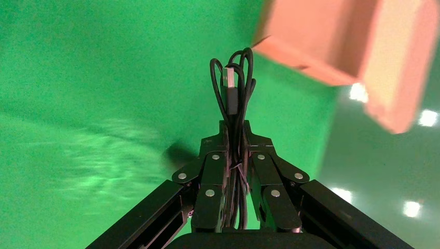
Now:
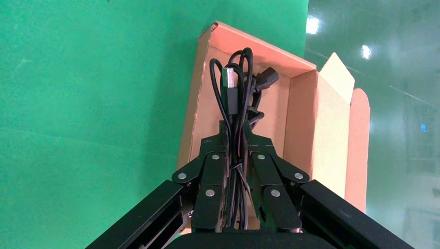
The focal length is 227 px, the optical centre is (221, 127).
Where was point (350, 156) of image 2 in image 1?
[409, 62]
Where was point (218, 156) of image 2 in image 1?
on the gripper
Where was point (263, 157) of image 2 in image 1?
on the gripper
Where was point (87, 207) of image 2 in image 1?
[199, 30]
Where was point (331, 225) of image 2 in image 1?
on the gripper
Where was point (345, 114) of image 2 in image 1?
[412, 20]
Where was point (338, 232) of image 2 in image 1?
on the gripper
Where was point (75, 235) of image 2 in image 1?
[191, 46]
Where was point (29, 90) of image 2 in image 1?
out of view
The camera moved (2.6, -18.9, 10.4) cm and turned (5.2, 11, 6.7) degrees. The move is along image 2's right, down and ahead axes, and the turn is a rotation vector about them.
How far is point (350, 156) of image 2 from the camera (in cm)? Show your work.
In image 1: (409, 62)
Lens distortion: small
Corrected for the turn = (409, 62) rotated by (-5.2, -11, -6.7) degrees = (336, 74)
Parallax in y = 74 − 156 = -82 px
Pixels from centre = 74 − 127 = -53 px
Depth = (focal length × move down − pixels from centre × move ahead) ÷ parallax = (227 × (-18.9) − (-53) × 10.4) ÷ (-82) = (-4290.3 − (-551.2)) ÷ (-82) = -3739.1 ÷ (-82) = 45.6 cm
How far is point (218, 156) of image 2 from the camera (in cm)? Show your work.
In image 1: it moves with the camera, so can't triangulate
Depth by eye ≈ 11.4 cm
